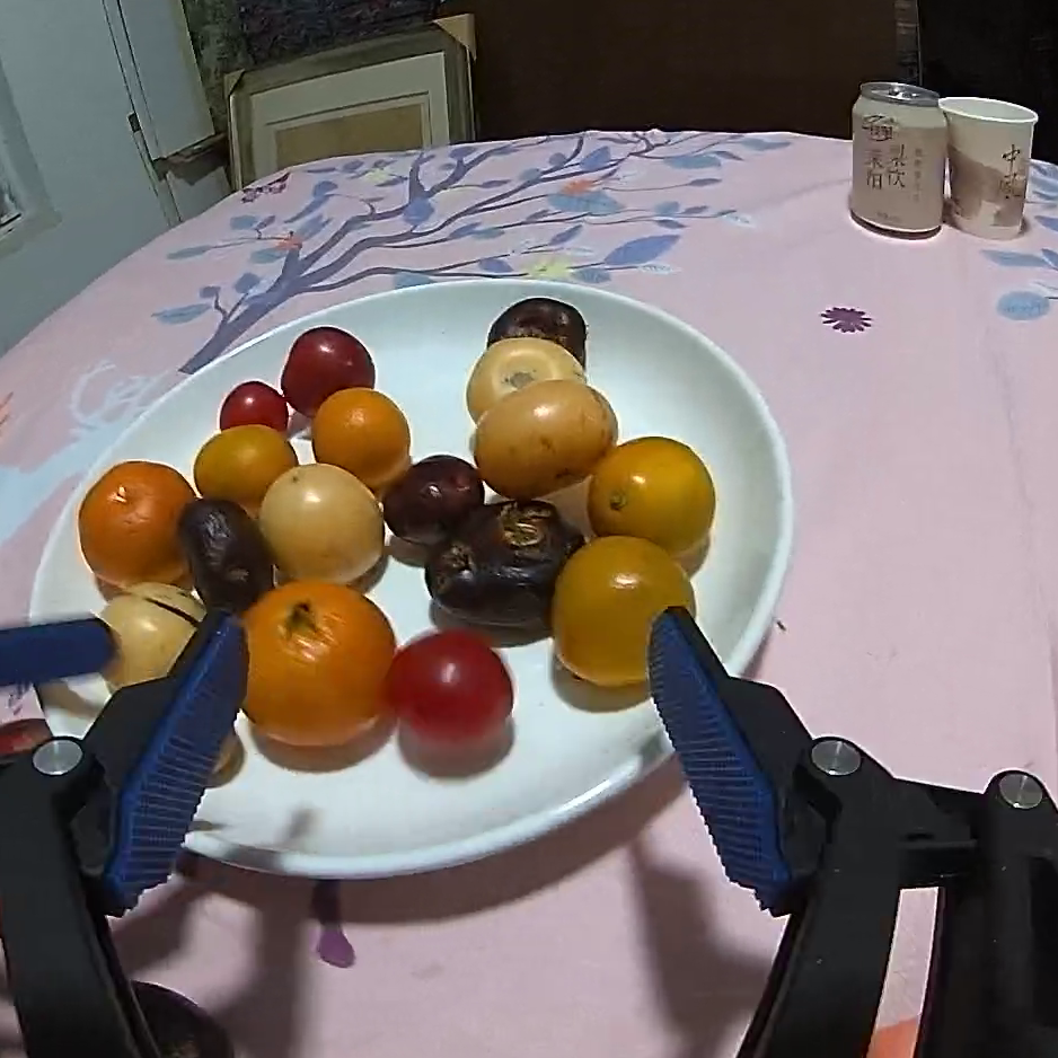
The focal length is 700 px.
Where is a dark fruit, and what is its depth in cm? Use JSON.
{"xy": [443, 487], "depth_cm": 21.5}
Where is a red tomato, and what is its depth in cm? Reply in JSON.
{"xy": [449, 686], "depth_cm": 15.1}
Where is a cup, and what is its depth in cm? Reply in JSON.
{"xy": [988, 131], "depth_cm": 29.5}
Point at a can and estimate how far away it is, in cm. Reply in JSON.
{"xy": [900, 131], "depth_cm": 31.9}
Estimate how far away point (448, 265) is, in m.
0.426
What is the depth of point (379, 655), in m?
0.166
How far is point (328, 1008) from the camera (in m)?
0.121
